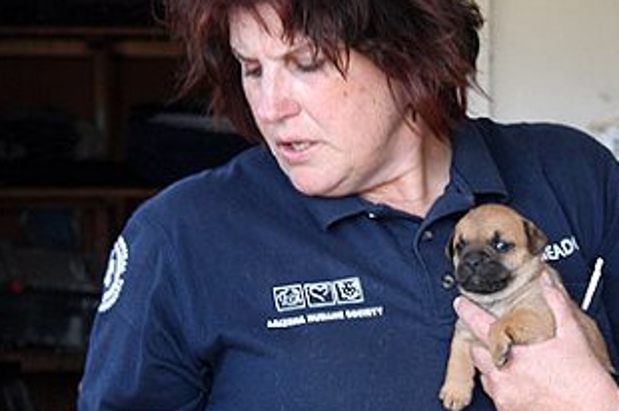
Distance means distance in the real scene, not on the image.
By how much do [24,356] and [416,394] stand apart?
4.63 metres

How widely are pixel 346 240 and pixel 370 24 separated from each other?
0.22 meters

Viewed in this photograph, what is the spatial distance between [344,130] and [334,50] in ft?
0.27

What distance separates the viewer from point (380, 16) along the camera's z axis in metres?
1.85

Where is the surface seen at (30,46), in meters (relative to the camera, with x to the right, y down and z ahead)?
(-1.00, -0.57, 6.53)

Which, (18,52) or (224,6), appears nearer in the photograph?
(224,6)

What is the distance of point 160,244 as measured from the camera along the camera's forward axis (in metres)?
1.87

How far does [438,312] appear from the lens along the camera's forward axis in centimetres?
185

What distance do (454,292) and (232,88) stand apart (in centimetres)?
35

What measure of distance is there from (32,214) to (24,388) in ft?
2.48

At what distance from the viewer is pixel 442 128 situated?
192cm

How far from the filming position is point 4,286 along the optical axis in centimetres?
644

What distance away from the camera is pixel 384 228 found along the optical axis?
74.3 inches

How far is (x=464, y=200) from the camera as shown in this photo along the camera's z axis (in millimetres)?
1899

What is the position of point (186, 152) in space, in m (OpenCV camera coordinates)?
(-0.42, -0.18, 6.14)

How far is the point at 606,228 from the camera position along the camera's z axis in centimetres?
195

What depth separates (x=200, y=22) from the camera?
1886 mm

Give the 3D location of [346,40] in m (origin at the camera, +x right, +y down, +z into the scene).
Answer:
(0.04, -0.17, 1.82)

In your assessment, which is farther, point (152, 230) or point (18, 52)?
point (18, 52)

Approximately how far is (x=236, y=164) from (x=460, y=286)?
30 cm
